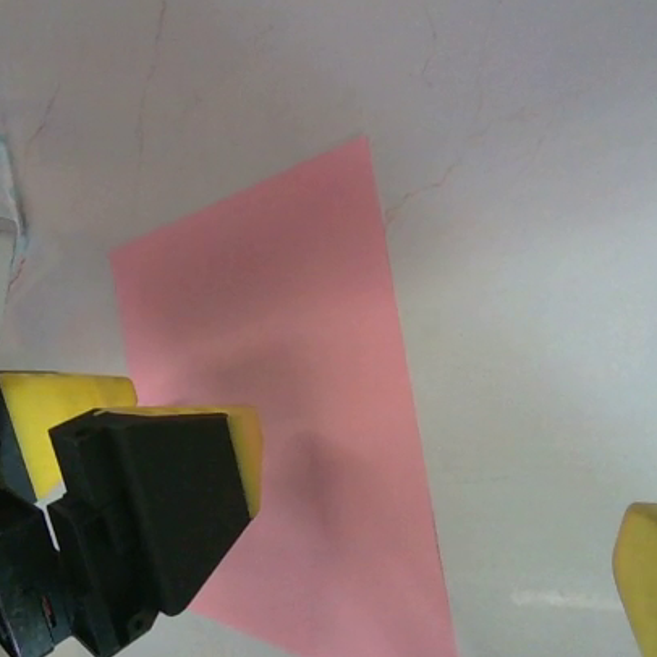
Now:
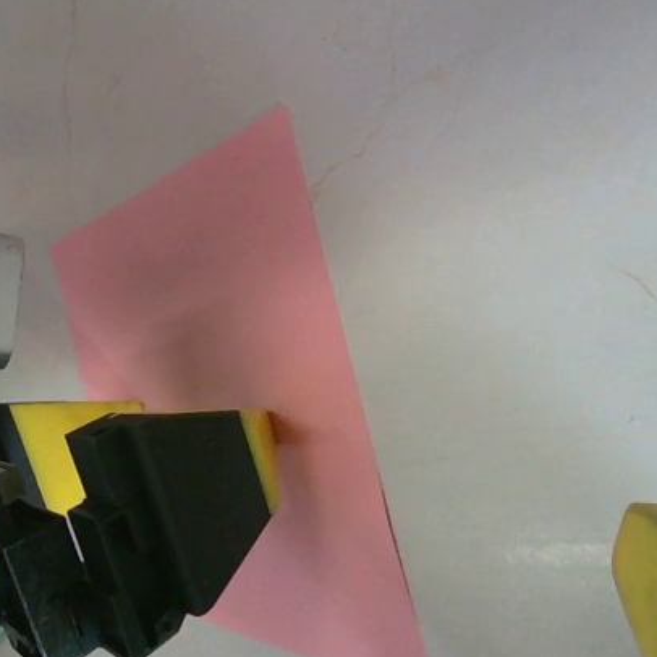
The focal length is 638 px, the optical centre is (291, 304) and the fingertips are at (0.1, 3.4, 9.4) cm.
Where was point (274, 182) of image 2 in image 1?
[347, 205]
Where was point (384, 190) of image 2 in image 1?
[459, 219]
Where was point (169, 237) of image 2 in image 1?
[233, 250]
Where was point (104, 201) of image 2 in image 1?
[170, 212]
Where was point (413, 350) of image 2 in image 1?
[474, 373]
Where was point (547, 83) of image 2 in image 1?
[631, 129]
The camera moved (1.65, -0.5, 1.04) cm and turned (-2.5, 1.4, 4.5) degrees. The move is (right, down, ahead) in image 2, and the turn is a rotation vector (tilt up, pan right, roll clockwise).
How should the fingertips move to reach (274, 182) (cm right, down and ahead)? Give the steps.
In image 1: (347, 205)
Lens distortion: small
Corrected for the turn = (347, 205) rotated by (2.5, -1.4, -4.5) degrees = (323, 173)
Disparity in x = 323 - 274 = 49 px
Pixels from centre = 323 - 291 = 32 px
Depth = (focal length · move right - pixels from centre · move ahead) / disparity = (638 · 1.65 - 32 · 1.04) / 49 = (1052.7 - 33.28) / 49 = 1019.42 / 49 = 20.8 cm
Right of the camera = (x - centre x) · depth / focal length = (274 - 291) · 20.8 / 638 = -0.6 cm
Down from the camera = (y - centre y) · depth / focal length = (182 - 304) · 20.8 / 638 = -4.0 cm
From the fingertips = (right, down, depth) - fingertips = (-0.6, -4.0, 20.8) - (0.1, 3.4, 9.4) = (-0.7, -7.4, 11.4) cm
Between the fingers? no
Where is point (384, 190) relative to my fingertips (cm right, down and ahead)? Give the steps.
In image 1: (459, 219)
Lens distortion: small
Corrected for the turn = (459, 219) rotated by (2.5, -1.4, -4.5) degrees = (435, 179)
Disparity in x = 435 - 384 = 51 px
Pixels from centre = 435 - 291 = 144 px
Depth = (focal length · move right - pixels from centre · move ahead) / disparity = (638 · 1.65 - 144 · 1.04) / 51 = (1052.7 - 149.76) / 51 = 902.94 / 51 = 17.7 cm
Right of the camera = (x - centre x) · depth / focal length = (384 - 291) · 17.7 / 638 = 2.6 cm
Down from the camera = (y - centre y) · depth / focal length = (190 - 304) · 17.7 / 638 = -3.2 cm
From the fingertips = (right, down, depth) - fingertips = (2.6, -3.2, 17.7) - (0.1, 3.4, 9.4) = (2.5, -6.6, 8.3) cm
Between the fingers? no
